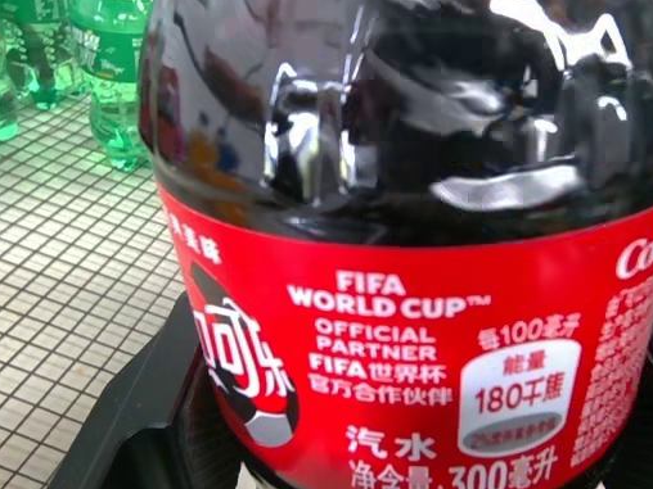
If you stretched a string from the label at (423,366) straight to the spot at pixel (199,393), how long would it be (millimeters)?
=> 31 millimetres
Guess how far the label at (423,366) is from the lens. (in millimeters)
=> 52 millimetres
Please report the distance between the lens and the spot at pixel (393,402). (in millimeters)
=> 54 millimetres
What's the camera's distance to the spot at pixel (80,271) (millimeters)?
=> 293 millimetres
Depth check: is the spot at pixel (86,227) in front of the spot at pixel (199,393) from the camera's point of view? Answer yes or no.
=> no
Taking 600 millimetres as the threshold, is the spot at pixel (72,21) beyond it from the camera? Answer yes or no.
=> no
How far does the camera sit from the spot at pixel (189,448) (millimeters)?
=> 65 millimetres
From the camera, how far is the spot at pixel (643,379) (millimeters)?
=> 65 millimetres
